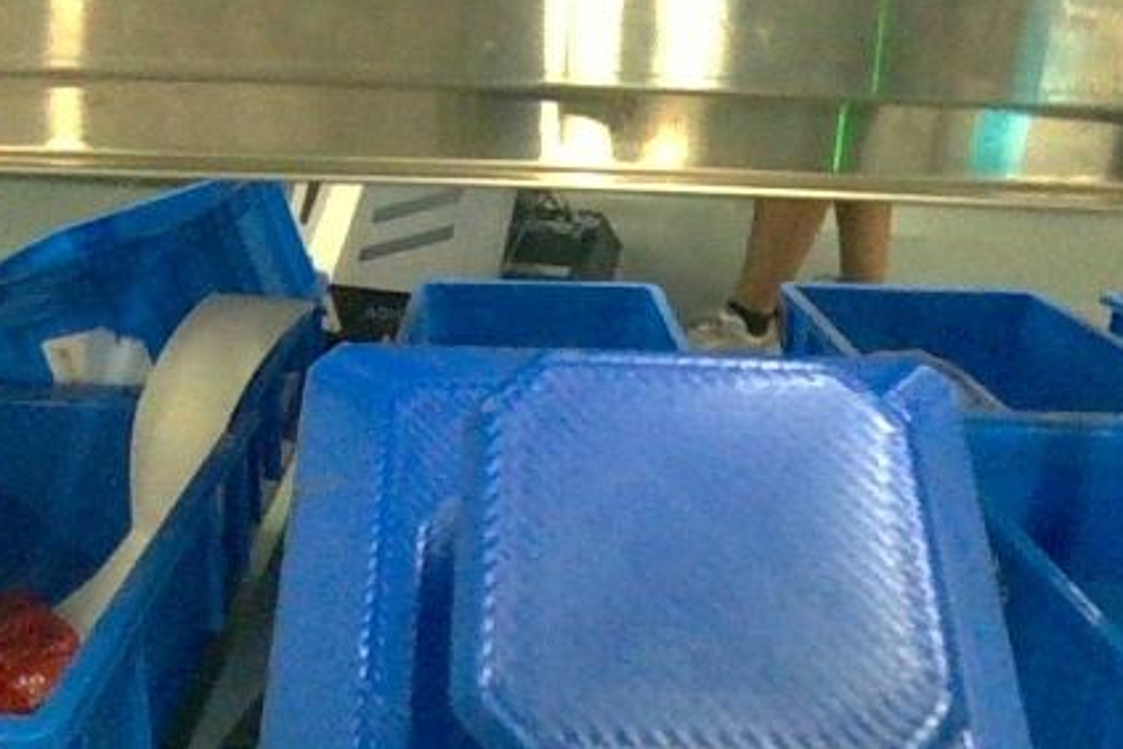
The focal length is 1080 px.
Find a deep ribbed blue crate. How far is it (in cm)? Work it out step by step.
Location: (131, 272)
Edges: (81, 223), (119, 336)
Span in pixels = sqrt((119 - 81)^2 + (336 - 223)^2) = 119 px
Actual span ≈ 11.1 cm
Depth = focal length * actual span / span in pixels = 1080 * 11.1 / 119 = 100.7 cm
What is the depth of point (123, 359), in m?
1.023
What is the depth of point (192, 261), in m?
1.006
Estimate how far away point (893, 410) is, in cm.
6.7
